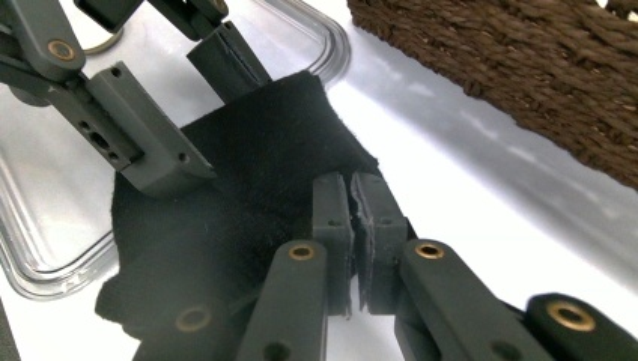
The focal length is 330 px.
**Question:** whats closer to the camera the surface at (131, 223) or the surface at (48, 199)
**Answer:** The surface at (131, 223).

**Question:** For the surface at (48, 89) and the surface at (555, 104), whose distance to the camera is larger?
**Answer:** The surface at (555, 104).

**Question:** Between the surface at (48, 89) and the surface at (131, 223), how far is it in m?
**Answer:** Approximately 0.04 meters.

